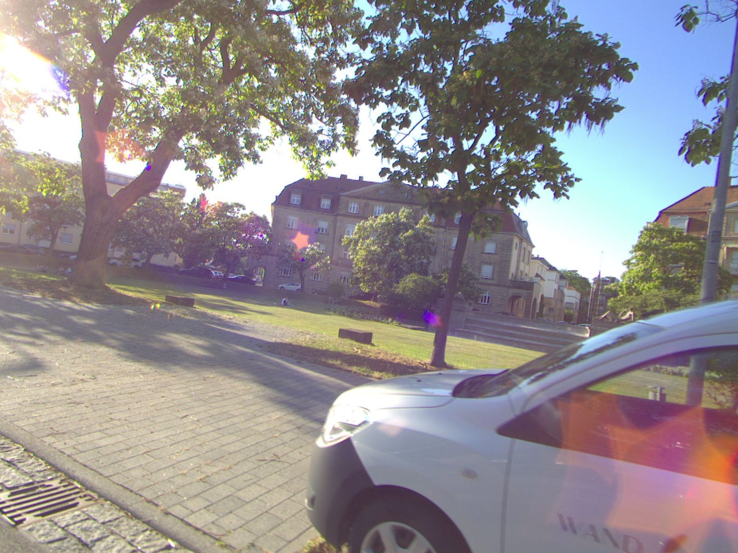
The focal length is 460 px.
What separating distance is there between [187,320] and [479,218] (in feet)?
24.3

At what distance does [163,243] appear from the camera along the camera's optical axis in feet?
180

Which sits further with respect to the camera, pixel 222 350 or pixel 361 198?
pixel 361 198

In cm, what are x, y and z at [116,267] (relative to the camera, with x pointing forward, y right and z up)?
(5599, -3194, 114)

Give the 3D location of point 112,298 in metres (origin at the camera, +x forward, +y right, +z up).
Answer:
(12.79, -7.43, -0.63)

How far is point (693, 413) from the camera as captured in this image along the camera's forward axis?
2587 mm

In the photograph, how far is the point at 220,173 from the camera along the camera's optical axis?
57.7 feet

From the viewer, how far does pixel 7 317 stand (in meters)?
8.51

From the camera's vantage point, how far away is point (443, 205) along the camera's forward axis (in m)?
7.95

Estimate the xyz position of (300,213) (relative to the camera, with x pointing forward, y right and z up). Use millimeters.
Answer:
(79688, -12083, 10652)

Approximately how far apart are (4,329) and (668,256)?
2053 inches

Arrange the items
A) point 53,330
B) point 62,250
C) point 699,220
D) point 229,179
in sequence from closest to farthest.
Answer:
point 53,330 → point 229,179 → point 699,220 → point 62,250

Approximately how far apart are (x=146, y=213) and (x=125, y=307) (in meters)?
46.3

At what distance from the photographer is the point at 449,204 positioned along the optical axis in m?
8.57

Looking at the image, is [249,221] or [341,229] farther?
[341,229]

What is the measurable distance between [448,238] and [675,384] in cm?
7752

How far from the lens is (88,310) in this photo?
10652 mm

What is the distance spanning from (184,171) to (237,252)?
44.2m

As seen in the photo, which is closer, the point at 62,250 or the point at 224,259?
the point at 224,259

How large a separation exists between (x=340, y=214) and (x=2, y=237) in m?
53.3

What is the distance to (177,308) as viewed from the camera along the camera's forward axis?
1333 centimetres

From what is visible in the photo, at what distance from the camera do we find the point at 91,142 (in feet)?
43.4

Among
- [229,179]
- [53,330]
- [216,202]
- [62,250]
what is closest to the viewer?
[53,330]
